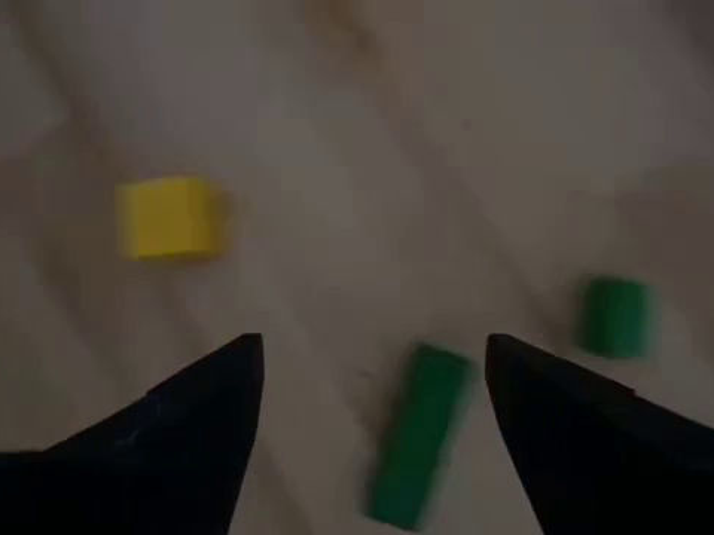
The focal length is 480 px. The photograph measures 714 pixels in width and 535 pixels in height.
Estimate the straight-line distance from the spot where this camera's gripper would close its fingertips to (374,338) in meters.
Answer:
0.104

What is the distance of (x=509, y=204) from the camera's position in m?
0.212

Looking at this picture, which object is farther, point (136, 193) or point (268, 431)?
point (268, 431)

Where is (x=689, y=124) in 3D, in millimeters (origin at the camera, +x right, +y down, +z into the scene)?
(139, -60, 210)

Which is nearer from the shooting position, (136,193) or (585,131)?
(136,193)

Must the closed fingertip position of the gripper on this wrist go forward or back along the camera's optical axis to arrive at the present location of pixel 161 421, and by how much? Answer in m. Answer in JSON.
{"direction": "back", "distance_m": 0.046}

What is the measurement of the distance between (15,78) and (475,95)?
216 millimetres

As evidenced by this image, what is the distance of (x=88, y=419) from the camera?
21.9cm

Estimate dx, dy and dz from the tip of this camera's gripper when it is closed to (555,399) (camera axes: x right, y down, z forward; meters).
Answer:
(0.028, 0.003, -0.028)

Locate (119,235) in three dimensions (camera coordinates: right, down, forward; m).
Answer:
(-0.111, -0.015, 0.220)

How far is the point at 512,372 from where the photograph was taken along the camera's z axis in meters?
0.095

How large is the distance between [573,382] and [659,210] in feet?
0.535

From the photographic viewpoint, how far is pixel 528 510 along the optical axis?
208mm

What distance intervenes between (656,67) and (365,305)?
0.525 ft

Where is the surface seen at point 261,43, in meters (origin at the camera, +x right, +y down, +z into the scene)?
(-0.044, -0.102, 0.219)

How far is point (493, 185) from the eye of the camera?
0.213 m

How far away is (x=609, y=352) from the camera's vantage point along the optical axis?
0.202 m

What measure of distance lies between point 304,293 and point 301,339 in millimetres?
21

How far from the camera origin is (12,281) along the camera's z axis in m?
0.222

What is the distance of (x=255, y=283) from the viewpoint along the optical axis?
21.6cm

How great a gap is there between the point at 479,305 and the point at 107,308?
0.169m

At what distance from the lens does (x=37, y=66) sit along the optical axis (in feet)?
0.732

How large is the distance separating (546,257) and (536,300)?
0.062 feet

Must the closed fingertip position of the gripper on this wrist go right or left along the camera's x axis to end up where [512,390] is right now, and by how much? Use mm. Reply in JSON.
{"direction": "right", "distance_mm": 25}
